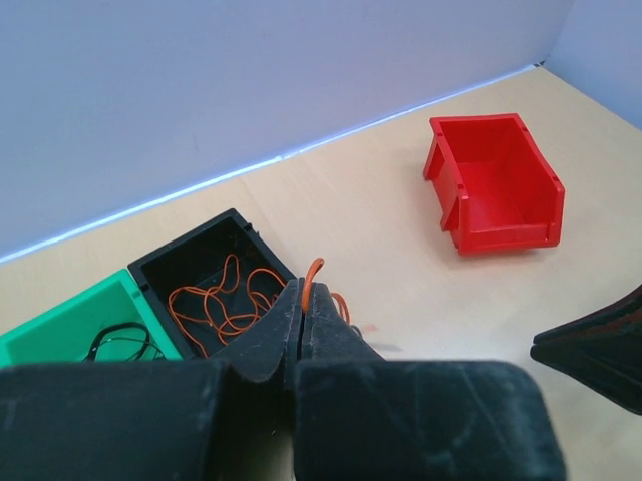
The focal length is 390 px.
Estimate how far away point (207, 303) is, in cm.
43.0
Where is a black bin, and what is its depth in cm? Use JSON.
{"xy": [193, 260], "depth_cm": 41.8}
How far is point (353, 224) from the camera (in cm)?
50.3
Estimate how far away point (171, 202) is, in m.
0.52
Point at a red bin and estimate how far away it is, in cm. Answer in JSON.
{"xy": [500, 194], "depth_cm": 53.2}
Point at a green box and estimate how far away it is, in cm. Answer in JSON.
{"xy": [58, 336], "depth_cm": 35.7}
